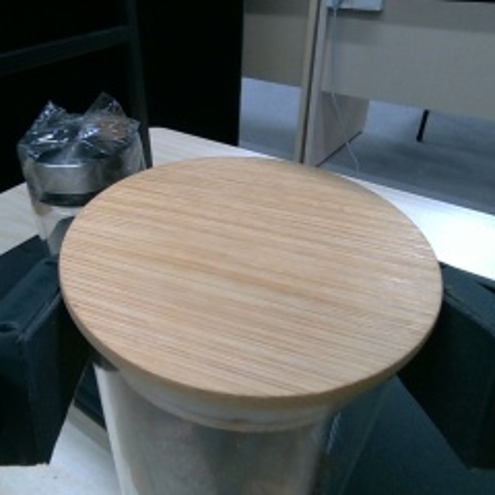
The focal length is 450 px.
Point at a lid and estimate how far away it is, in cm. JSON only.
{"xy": [248, 279], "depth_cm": 6.5}
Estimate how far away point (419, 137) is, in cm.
201.5
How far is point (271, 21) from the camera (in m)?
1.601
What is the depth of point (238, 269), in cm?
6.7
